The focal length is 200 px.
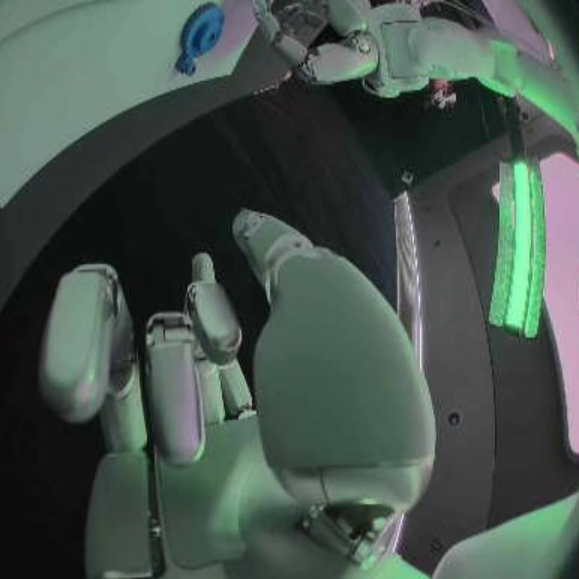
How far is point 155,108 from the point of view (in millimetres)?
191

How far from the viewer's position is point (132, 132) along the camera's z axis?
0.181m

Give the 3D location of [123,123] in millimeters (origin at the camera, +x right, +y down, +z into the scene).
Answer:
(-184, -160, 153)

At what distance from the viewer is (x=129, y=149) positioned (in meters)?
0.198

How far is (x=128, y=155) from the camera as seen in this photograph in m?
0.203

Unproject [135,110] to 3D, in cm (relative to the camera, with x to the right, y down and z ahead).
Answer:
(-17.2, -17.5, 15.7)

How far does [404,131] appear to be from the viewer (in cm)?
215.3

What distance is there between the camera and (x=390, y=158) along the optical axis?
242.6 centimetres

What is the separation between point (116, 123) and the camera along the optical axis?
0.141 m

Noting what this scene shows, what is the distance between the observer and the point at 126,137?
0.175 m

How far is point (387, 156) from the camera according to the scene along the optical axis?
7.946 ft
